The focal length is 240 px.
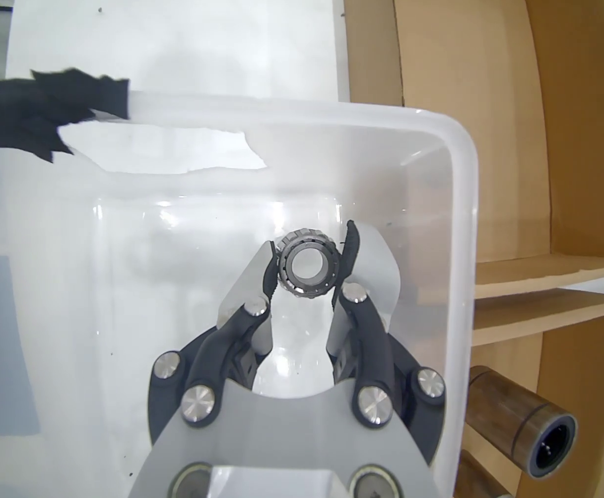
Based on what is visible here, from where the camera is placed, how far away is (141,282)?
157 mm

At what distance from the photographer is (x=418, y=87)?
0.588 ft

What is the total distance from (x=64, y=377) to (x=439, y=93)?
1.153ft

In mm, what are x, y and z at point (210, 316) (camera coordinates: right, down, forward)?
(-66, 48, 166)

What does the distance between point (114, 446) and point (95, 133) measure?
0.728 ft

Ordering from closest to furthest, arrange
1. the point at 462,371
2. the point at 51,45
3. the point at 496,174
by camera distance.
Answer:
the point at 462,371
the point at 51,45
the point at 496,174

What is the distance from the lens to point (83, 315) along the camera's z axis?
150 mm

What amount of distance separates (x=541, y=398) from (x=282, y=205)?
23.4 cm

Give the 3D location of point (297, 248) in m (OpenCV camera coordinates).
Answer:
(-0.003, 0.000, 0.125)

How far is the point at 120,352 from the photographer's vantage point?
156 mm

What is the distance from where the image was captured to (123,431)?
159 mm

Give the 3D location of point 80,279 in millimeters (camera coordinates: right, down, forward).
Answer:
(-149, 20, 149)

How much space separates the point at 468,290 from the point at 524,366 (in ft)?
0.729

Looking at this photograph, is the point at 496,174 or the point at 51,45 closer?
the point at 51,45

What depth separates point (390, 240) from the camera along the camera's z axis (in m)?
0.121

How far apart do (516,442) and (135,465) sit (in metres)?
0.269

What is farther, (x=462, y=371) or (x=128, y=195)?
(x=128, y=195)

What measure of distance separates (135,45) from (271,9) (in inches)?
4.00

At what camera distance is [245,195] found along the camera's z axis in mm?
166

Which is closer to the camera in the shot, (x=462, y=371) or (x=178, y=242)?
(x=462, y=371)

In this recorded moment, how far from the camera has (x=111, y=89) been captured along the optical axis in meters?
0.064

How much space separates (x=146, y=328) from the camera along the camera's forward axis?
0.522ft

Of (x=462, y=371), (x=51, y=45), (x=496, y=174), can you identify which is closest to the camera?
(x=462, y=371)
